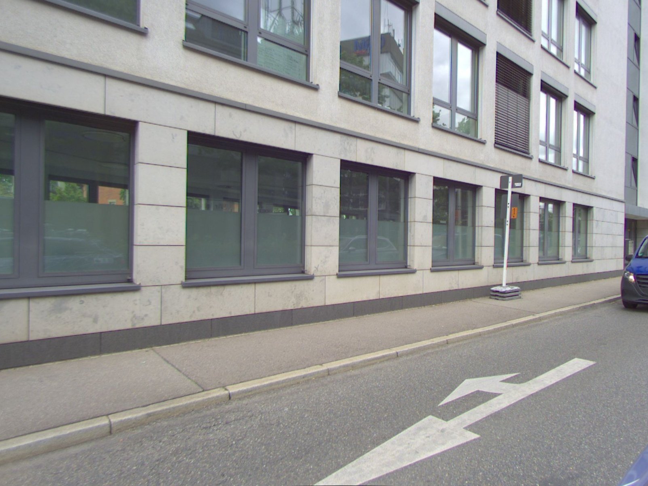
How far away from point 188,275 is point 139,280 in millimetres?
698

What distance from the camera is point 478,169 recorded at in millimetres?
9896

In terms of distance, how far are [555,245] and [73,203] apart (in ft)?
44.5

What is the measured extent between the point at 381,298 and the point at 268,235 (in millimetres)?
2657

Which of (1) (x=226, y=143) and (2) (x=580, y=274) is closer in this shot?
(1) (x=226, y=143)

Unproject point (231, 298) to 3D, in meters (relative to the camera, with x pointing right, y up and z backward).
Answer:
(-1.33, -0.78, -5.92)

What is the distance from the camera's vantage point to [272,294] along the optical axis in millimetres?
6335

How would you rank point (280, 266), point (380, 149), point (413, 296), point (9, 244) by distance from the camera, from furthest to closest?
1. point (413, 296)
2. point (380, 149)
3. point (280, 266)
4. point (9, 244)

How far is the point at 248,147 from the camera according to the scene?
6.27 m

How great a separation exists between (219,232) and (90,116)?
2.13m

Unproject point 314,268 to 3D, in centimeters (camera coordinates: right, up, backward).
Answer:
(-15, -42, -682)

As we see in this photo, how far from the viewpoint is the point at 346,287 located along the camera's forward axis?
23.8 feet

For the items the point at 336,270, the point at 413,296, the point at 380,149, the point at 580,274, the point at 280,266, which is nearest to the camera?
the point at 280,266

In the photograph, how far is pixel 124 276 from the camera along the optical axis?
5.25 metres

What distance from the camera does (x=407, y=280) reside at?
831 cm

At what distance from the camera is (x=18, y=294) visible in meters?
4.42

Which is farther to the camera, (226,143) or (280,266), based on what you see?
(280,266)

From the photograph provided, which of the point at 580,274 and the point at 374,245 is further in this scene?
the point at 580,274

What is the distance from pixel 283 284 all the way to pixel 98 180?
2888 millimetres

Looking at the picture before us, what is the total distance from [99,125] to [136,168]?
62 centimetres

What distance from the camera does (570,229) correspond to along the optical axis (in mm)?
13424

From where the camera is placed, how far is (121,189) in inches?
207

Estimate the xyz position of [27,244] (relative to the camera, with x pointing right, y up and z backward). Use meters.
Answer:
(-3.30, -0.01, -4.66)
